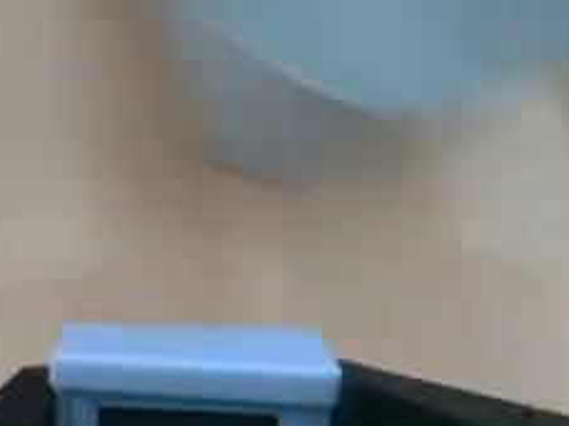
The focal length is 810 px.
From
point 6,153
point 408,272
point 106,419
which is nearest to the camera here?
point 106,419

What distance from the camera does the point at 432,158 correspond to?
1.152 feet

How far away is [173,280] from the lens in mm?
292

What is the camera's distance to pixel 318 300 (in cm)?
31.1

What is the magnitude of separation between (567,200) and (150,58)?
185 millimetres

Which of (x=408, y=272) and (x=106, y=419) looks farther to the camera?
(x=408, y=272)

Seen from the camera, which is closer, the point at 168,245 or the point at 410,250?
the point at 168,245

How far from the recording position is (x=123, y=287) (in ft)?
0.93

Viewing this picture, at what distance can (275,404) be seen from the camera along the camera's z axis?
10.0 cm

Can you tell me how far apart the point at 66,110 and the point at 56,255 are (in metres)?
0.06

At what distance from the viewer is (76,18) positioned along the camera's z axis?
31.0cm

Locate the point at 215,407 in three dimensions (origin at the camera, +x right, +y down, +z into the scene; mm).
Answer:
(-9, 24, 99)

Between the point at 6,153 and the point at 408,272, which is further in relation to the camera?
the point at 408,272

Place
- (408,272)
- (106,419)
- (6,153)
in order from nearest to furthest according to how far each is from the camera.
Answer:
(106,419) < (6,153) < (408,272)

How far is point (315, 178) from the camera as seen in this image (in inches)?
12.89

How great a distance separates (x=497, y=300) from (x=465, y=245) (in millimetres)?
25

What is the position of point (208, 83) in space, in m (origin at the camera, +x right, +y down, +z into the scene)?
(-0.027, -0.044, 0.278)

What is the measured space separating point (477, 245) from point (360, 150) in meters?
0.06

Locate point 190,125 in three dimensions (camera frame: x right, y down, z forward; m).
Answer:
(-0.036, -0.033, 0.311)

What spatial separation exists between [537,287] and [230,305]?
5.14 inches

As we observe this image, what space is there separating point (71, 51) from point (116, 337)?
223mm

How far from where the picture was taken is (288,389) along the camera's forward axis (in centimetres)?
9.8

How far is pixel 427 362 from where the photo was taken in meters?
0.32
